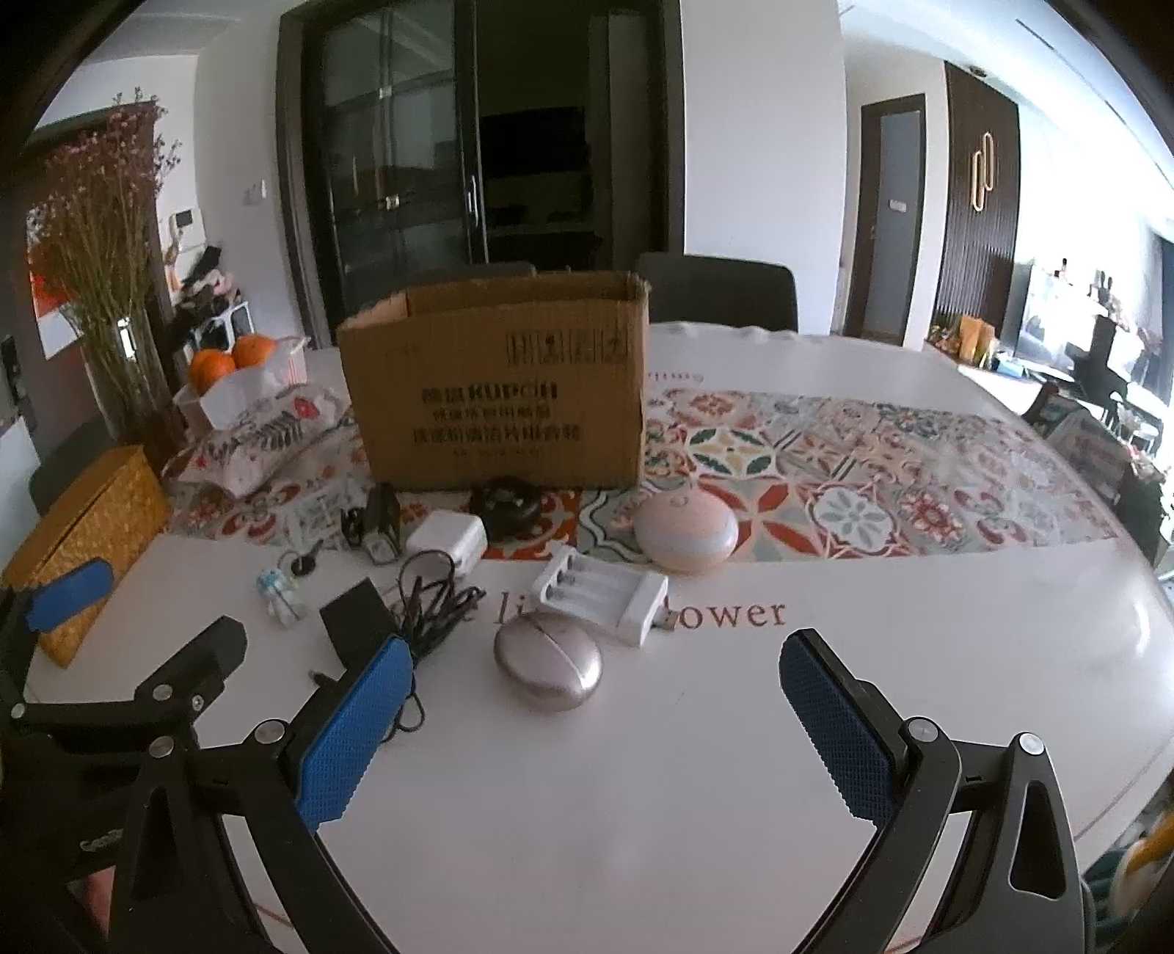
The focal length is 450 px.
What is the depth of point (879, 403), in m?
0.510
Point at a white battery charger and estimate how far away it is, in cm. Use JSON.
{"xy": [602, 595], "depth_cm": 27.5}
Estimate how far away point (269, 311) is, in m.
1.492
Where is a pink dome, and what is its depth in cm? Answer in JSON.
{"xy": [687, 540], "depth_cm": 28.3}
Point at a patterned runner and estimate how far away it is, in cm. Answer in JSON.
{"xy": [881, 470], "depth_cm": 38.8}
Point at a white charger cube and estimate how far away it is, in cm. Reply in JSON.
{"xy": [448, 540], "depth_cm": 28.6}
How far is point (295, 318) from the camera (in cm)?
152.9
